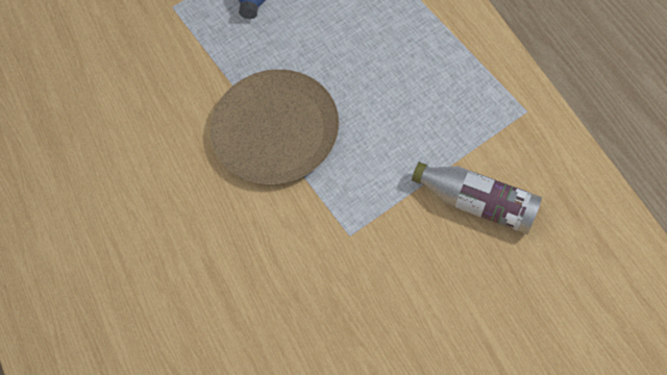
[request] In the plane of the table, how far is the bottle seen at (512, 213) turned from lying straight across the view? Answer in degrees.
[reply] 24
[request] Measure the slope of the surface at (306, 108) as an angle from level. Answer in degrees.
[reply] 0
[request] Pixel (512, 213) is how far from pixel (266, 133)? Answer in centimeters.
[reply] 39
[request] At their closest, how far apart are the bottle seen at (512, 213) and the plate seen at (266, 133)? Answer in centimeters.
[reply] 13
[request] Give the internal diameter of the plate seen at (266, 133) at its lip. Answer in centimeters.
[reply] 19
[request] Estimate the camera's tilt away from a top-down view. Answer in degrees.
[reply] 23
